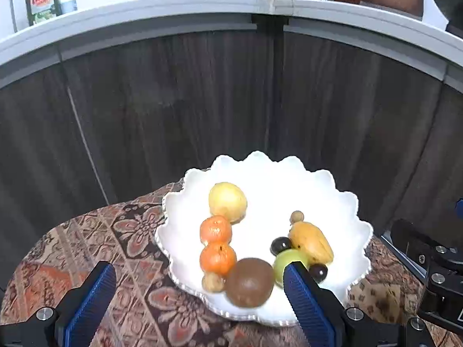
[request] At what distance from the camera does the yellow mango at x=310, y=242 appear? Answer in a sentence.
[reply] Seen from the camera, the yellow mango at x=310, y=242 lies at a depth of 29.7 cm.
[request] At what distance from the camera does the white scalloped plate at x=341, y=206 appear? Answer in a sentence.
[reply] Seen from the camera, the white scalloped plate at x=341, y=206 lies at a depth of 32.3 cm.
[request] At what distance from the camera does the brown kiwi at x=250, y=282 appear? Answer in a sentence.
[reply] Seen from the camera, the brown kiwi at x=250, y=282 lies at a depth of 25.0 cm.
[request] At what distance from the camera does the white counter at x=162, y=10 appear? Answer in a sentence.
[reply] Seen from the camera, the white counter at x=162, y=10 lies at a depth of 31.8 cm.
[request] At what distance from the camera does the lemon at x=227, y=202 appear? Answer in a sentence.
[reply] Seen from the camera, the lemon at x=227, y=202 lies at a depth of 34.9 cm.
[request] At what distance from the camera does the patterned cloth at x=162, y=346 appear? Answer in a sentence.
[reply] Seen from the camera, the patterned cloth at x=162, y=346 lies at a depth of 25.1 cm.
